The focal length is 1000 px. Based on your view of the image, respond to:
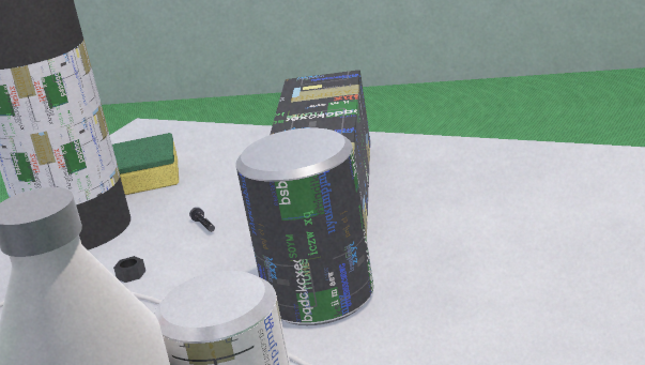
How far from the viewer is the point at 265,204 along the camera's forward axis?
0.611 metres

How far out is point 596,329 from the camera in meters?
0.592

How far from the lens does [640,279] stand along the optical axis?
633 mm

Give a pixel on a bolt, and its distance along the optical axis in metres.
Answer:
(200, 217), 0.799 metres

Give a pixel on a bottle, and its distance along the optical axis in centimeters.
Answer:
[76,341], 36.5 centimeters

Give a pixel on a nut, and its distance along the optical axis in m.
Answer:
(129, 269), 0.734 m

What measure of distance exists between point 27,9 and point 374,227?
29.6cm

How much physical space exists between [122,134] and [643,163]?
1.701 ft

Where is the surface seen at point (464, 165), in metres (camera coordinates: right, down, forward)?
(0.118, -0.014, 0.831)

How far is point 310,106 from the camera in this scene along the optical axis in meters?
0.813

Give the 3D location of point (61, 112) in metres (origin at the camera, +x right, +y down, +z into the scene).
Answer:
(-0.194, -0.052, 0.753)

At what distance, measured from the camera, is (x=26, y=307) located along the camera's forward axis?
14.41 inches

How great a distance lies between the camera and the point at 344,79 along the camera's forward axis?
0.861 m

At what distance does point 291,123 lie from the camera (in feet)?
2.575

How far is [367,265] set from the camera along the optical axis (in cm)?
65.1

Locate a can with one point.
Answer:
(307, 224)
